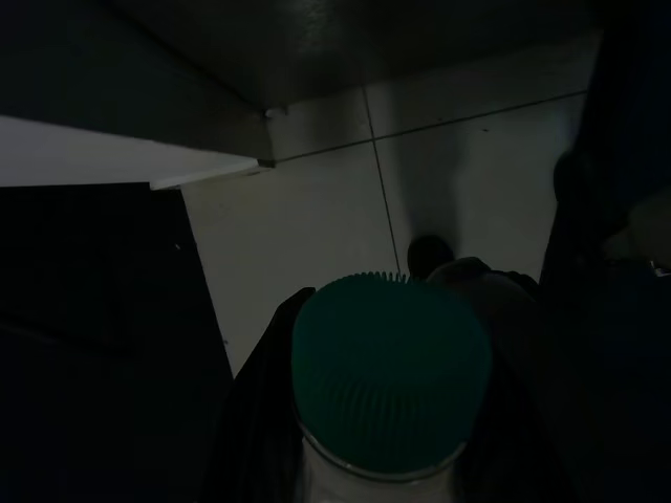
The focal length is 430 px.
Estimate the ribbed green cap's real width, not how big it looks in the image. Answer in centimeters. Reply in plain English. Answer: A grasp on the ribbed green cap requires a jaw opening of about 3 cm.
